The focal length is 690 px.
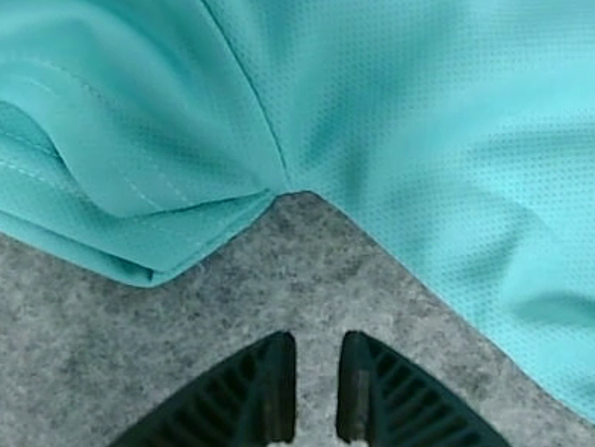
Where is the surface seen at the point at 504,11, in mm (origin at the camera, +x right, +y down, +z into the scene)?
(50, -51, 162)

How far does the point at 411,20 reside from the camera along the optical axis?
6.55 inches

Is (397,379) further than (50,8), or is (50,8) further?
(50,8)

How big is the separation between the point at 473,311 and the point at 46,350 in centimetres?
11.1

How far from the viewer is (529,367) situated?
0.161m

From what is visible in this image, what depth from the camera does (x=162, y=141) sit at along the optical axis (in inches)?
6.96

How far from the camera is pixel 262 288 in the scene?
0.601ft

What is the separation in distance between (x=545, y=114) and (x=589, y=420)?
0.074m

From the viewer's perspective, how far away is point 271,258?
18.4 cm

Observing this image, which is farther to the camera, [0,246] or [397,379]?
[0,246]

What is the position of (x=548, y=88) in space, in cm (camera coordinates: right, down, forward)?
(6.0, -3.2, 16.0)

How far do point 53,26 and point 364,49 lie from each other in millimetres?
71

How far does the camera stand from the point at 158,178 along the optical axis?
0.581ft

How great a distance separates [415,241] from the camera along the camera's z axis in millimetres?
169

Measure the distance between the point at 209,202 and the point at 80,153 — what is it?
33mm

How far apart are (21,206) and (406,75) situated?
0.102 metres

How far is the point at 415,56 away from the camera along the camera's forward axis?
167mm

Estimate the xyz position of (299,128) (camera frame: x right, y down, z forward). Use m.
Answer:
(0.000, -0.024, 0.174)

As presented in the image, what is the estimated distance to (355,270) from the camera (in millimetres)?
181

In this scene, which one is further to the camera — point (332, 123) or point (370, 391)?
point (332, 123)

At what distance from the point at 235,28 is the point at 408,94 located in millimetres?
47
